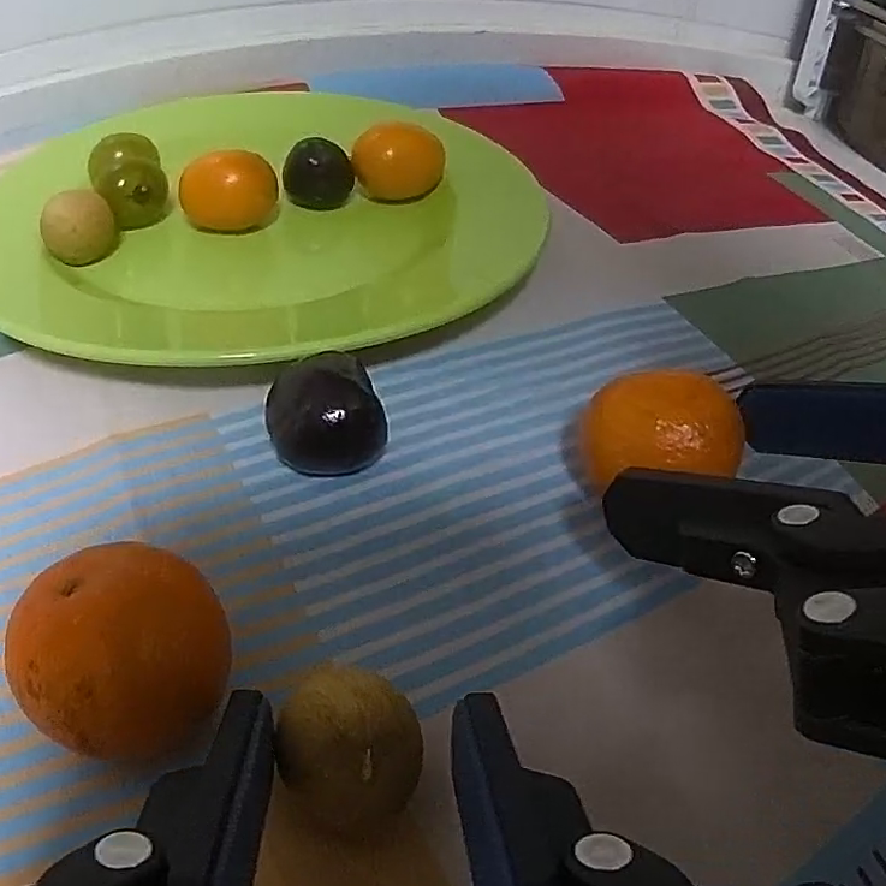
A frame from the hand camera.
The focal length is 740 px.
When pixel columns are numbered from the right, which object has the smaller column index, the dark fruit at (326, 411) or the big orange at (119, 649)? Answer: the dark fruit
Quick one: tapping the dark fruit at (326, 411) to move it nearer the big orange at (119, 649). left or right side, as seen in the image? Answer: right
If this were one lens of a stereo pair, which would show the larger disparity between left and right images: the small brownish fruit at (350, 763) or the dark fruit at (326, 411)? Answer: the small brownish fruit
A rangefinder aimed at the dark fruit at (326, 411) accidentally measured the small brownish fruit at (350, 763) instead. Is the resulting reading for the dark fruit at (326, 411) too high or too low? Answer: too low
